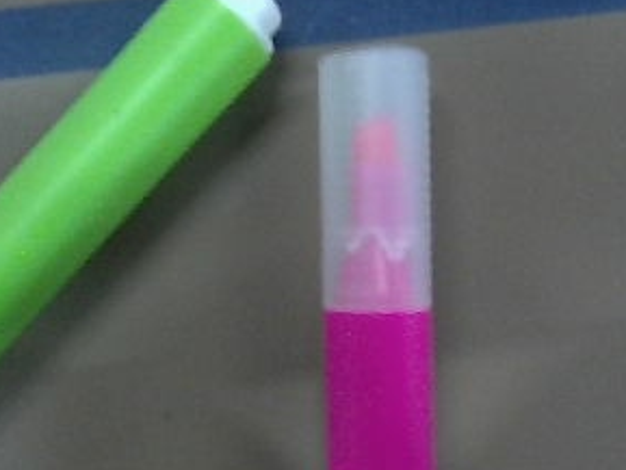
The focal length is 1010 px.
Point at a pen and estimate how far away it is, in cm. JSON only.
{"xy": [373, 89], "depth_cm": 13.5}
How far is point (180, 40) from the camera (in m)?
0.135
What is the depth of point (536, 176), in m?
0.153
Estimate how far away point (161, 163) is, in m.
0.138
